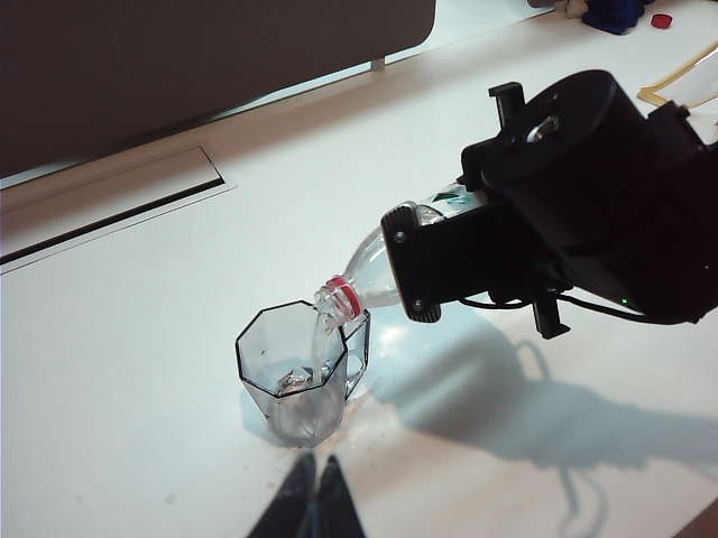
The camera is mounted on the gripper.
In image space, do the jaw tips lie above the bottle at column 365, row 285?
no
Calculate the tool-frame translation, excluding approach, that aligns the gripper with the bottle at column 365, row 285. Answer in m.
0.005 m to the right / 0.094 m down
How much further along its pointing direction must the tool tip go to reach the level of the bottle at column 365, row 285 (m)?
0.228 m
